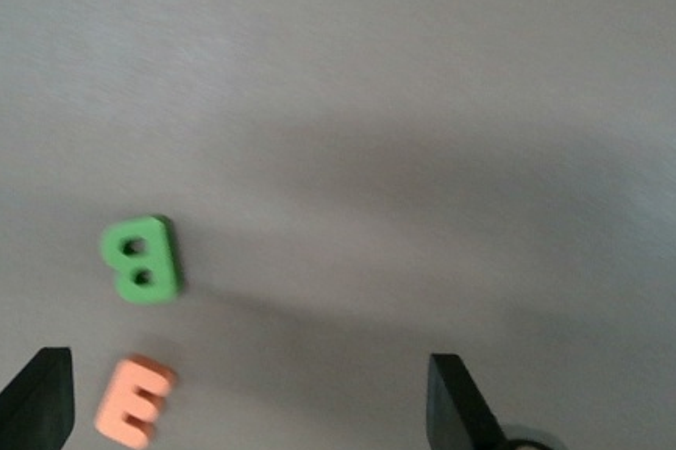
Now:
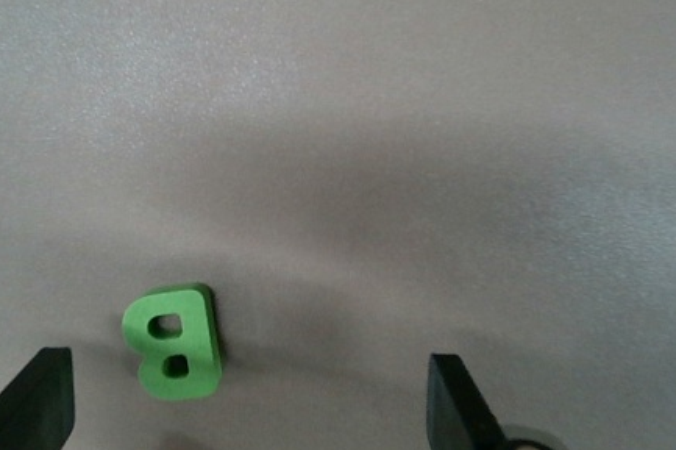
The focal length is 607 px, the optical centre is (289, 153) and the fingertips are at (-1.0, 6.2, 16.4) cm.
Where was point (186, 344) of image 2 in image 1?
[151, 261]
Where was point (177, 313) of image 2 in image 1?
[143, 237]
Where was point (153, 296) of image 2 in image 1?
[122, 224]
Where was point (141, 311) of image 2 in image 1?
[112, 236]
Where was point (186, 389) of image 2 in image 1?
[154, 296]
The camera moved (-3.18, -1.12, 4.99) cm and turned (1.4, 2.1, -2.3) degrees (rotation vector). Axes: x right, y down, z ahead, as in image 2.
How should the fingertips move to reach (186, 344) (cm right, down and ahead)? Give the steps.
Match in image 1: (151, 261)
Lens distortion: small
Corrected for the turn = (151, 261) rotated by (-1.4, -2.1, 2.3) degrees = (122, 271)
Parallax in y = 271 - 344 = -73 px
Pixels from centre = 271 - 153 = 118 px
Depth = (focal length × move down - pixels from centre × move ahead) / parallax = (607 × (-1.12) - 118 × 4.99) / (-73) = (-679.84 - 588.82) / (-73) = -1268.66 / (-73) = 17.4 cm
Right of the camera = (x - centre x) × depth / focal length = (186 - 289) × 17.4 / 607 = -3.0 cm
Down from the camera = (y - centre y) × depth / focal length = (344 - 153) × 17.4 / 607 = 5.5 cm
From the fingertips = (right, down, depth) - fingertips = (-3.0, 5.5, 17.4) - (-1.0, 6.2, 16.4) = (-2.0, -0.7, 1.0) cm
Between the fingers? maybe
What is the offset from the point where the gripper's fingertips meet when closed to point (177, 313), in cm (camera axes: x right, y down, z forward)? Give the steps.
Match in image 1: (143, 237)
Lens distortion: small
Corrected for the turn = (143, 237) rotated by (-1.4, -2.1, 2.3) degrees = (115, 247)
Parallax in y = 247 - 313 = -66 px
Pixels from centre = 247 - 153 = 94 px
Depth = (focal length × move down - pixels from centre × move ahead) / parallax = (607 × (-1.12) - 94 × 4.99) / (-66) = (-679.84 - 469.06) / (-66) = -1148.9 / (-66) = 17.4 cm
Right of the camera = (x - centre x) × depth / focal length = (177 - 289) × 17.4 / 607 = -3.2 cm
Down from the camera = (y - centre y) × depth / focal length = (313 - 153) × 17.4 / 607 = 4.6 cm
From the fingertips = (right, down, depth) - fingertips = (-3.2, 4.6, 17.4) - (-1.0, 6.2, 16.4) = (-2.2, -1.6, 1.0) cm
Between the fingers? maybe
